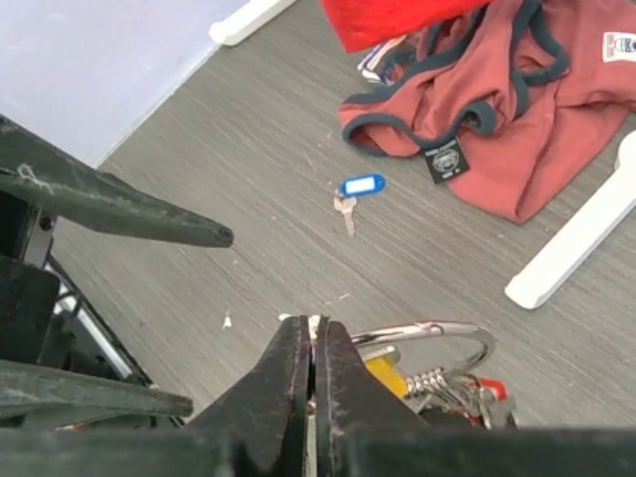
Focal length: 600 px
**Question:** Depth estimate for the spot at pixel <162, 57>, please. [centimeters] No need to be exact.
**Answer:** The camera is 85 cm from the spot at pixel <162, 57>.

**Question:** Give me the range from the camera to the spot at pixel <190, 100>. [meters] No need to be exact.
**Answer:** Maybe 0.80 m.

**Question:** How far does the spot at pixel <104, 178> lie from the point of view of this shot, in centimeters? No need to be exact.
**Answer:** Its depth is about 19 cm.

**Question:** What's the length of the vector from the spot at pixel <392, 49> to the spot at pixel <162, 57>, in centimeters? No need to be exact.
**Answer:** The distance is about 35 cm.

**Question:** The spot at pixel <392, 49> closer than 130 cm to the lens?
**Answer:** yes

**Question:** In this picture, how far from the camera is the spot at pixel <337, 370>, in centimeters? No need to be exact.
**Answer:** Somewhere near 10 cm.

